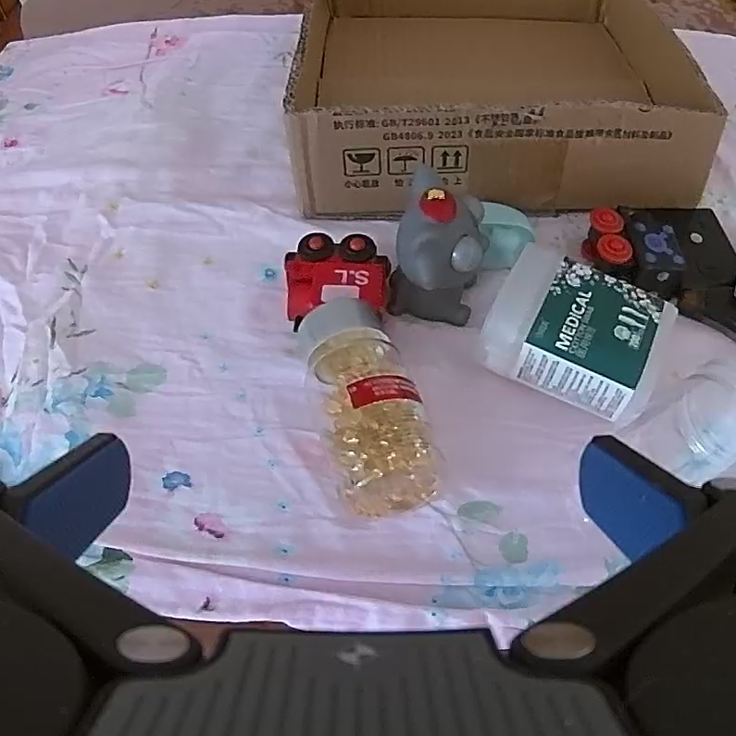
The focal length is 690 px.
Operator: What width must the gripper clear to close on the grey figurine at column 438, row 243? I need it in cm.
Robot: 4.1
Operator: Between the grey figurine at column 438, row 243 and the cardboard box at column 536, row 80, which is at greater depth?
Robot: cardboard box
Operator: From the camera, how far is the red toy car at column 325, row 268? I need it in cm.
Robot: 34.1
